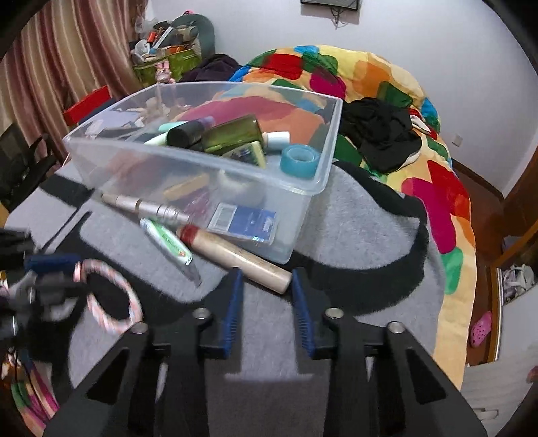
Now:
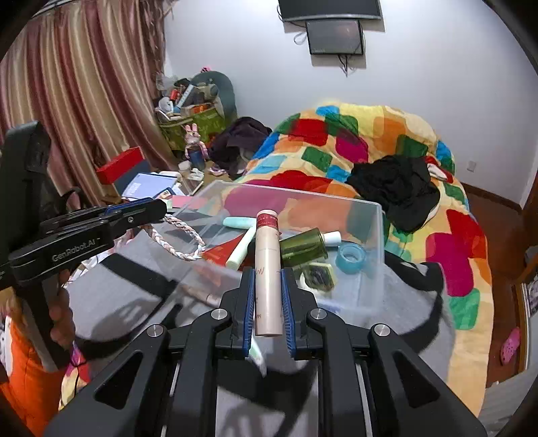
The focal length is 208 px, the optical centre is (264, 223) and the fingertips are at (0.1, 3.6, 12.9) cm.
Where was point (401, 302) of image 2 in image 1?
[370, 224]
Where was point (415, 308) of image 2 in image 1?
[390, 238]
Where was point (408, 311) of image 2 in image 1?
[380, 240]
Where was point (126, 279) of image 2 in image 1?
[54, 196]
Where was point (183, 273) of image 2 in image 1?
[103, 180]
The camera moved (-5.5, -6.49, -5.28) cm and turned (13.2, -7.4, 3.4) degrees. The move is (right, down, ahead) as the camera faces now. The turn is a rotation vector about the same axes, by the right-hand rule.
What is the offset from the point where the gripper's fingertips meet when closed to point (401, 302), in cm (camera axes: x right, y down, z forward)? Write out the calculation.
Match in image 1: (370, 224)
Lens distortion: too large to triangulate
Estimated depth ≈ 19.5 cm
Right of the camera ≈ 16.3 cm
Down from the camera ≈ 9.4 cm
From the fingertips = (right, down, depth) - fingertips = (16.3, 9.4, 19.5) - (0.1, 3.6, 12.9) = (16.2, 5.8, 6.6) cm
Between the fingers? no
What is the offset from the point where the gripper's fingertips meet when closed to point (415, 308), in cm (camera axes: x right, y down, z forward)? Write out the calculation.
Match in image 1: (390, 238)
Lens distortion: too large to triangulate
Estimated depth ≈ 18.4 cm
Right of the camera ≈ 18.0 cm
Down from the camera ≈ 10.1 cm
From the fingertips = (right, down, depth) - fingertips = (18.0, 10.1, 18.4) - (0.1, 3.6, 12.9) = (17.9, 6.5, 5.5) cm
Between the fingers? no
